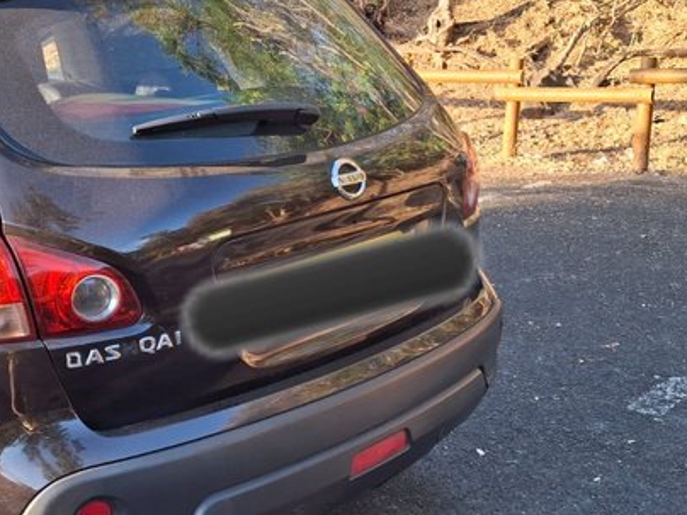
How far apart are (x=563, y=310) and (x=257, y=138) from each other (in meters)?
3.21

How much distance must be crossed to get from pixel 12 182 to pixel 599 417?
2768mm

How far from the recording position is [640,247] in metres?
6.41

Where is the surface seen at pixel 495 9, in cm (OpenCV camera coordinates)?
(233, -386, 1657)

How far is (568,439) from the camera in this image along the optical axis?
3.99 meters

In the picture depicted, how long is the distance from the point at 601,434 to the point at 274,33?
2.09m

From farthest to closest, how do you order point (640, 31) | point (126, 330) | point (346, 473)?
point (640, 31), point (346, 473), point (126, 330)

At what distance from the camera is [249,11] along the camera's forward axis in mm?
2857

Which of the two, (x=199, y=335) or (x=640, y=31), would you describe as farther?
(x=640, y=31)

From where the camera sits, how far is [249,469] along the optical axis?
7.73 ft

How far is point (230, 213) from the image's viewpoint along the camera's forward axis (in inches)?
93.6

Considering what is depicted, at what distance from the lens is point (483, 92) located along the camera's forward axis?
1213 centimetres

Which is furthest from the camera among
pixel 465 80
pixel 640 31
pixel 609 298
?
pixel 640 31

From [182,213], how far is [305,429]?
23.9 inches

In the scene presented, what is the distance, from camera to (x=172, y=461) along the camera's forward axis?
87.6 inches

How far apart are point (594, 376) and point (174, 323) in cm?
270

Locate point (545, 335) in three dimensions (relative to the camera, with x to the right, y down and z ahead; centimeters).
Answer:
(95, 37, 503)

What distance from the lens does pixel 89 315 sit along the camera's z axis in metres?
2.17

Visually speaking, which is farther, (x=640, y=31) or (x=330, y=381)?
(x=640, y=31)

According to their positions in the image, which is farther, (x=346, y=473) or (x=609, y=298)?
(x=609, y=298)

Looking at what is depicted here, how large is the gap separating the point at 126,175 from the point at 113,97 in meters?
0.28

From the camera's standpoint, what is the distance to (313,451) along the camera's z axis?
8.21 ft

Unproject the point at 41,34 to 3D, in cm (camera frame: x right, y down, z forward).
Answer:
(-72, -54, 241)
